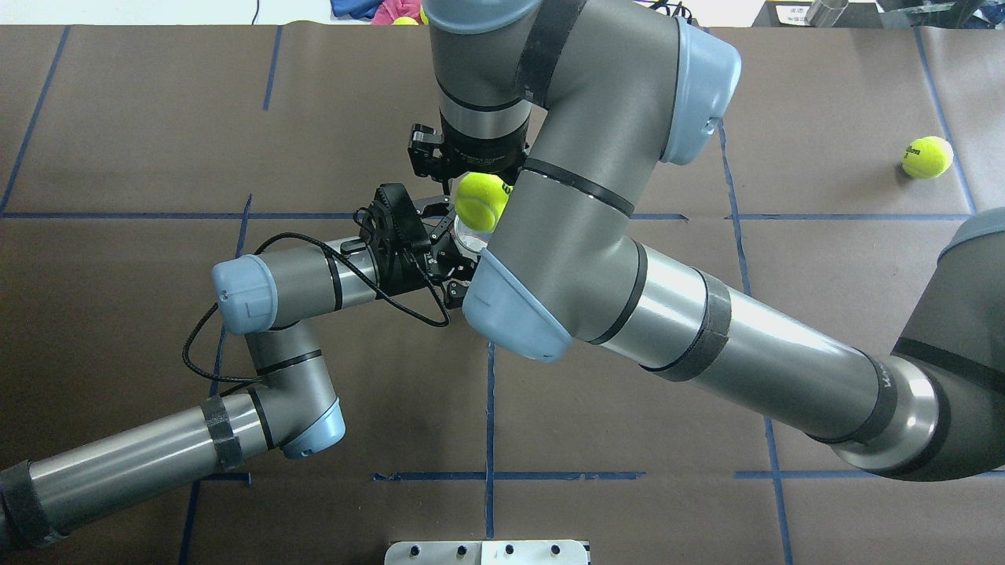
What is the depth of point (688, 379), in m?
0.377
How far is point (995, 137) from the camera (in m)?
0.954
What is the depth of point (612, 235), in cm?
32.9
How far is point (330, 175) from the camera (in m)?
0.928
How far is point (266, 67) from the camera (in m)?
0.997
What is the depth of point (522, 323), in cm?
32.3
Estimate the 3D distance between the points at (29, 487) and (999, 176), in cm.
139.2
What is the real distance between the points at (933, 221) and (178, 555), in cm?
123.0
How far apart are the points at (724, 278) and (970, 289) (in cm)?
42.2
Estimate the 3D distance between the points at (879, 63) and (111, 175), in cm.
137.7
